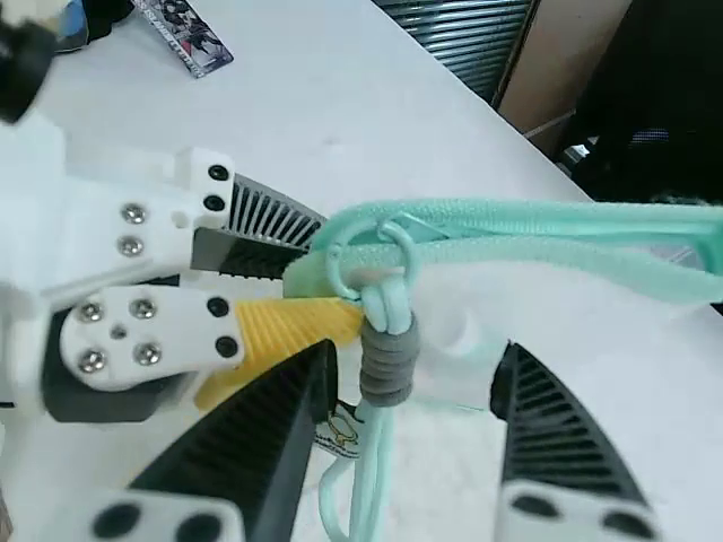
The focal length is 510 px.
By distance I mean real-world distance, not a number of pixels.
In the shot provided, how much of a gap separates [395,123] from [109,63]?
0.846 ft

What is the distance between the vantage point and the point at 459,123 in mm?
523

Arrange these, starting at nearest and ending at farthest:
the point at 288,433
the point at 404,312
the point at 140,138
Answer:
the point at 288,433 < the point at 404,312 < the point at 140,138

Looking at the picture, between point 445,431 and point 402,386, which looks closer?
point 402,386

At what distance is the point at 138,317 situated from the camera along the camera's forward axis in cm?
11.7

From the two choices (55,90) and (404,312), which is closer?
(404,312)

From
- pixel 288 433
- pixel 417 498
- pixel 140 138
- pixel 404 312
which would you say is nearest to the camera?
pixel 288 433

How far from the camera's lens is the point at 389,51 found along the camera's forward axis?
0.568 m

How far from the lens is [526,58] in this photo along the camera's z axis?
1034mm

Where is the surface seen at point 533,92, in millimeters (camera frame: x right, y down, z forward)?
(365, -405, 1153)

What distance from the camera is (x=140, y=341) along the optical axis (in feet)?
0.378

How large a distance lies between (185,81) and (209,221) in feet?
1.168

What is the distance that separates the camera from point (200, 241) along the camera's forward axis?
155 mm

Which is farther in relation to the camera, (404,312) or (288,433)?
(404,312)

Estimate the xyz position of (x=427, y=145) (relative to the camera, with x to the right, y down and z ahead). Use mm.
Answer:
(53, -121, 488)

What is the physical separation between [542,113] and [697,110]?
0.799m

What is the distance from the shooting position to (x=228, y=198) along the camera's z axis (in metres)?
0.155

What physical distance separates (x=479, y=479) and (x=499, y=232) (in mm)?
215

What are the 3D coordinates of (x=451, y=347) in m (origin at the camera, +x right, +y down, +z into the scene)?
(0.055, 0.053, 0.355)

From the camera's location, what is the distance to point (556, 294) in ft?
1.360

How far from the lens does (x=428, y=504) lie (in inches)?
11.45

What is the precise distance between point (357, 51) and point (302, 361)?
503 mm

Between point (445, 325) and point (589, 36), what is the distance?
1.047 metres
